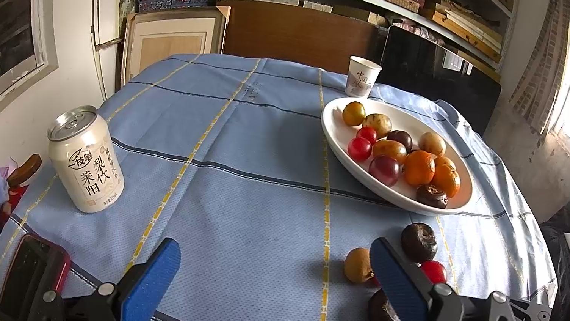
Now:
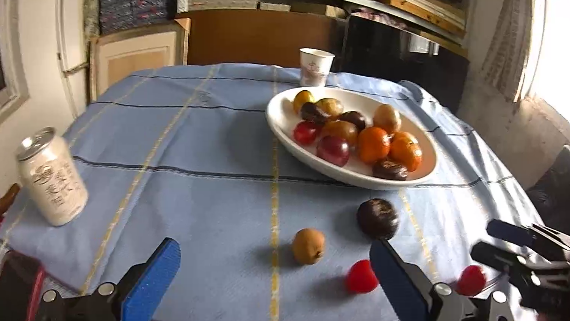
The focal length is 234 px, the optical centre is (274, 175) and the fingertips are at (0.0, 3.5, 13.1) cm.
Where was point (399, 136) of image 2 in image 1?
[442, 162]
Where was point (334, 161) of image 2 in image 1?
[385, 181]
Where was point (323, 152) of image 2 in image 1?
[376, 171]
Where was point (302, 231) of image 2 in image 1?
[356, 250]
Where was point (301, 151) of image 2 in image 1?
[355, 167]
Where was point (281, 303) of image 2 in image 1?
[329, 318]
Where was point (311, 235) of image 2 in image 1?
[366, 256]
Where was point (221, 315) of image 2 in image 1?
out of view
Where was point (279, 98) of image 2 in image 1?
[331, 106]
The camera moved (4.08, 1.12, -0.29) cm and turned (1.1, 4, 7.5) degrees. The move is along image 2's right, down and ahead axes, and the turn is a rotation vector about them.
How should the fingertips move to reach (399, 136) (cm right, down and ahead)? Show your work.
Match in image 1: (442, 162)
Lens distortion: too large to triangulate
Estimated depth ≈ 28.3 cm
Right of the camera ≈ 17.0 cm
Down from the camera ≈ -5.4 cm
Offset = (right, down, depth) - fingertips = (17.0, -5.4, 28.3) - (0.0, 3.5, 13.1) = (17.0, -8.9, 15.2) cm
Between the fingers? no
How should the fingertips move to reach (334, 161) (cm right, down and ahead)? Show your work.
Match in image 1: (385, 181)
Lens distortion: too large to triangulate
Estimated depth ≈ 24.9 cm
Right of the camera ≈ 6.6 cm
Down from the camera ≈ -1.5 cm
Offset = (right, down, depth) - fingertips = (6.6, -1.5, 24.9) - (0.0, 3.5, 13.1) = (6.6, -5.0, 11.8) cm
Between the fingers? no
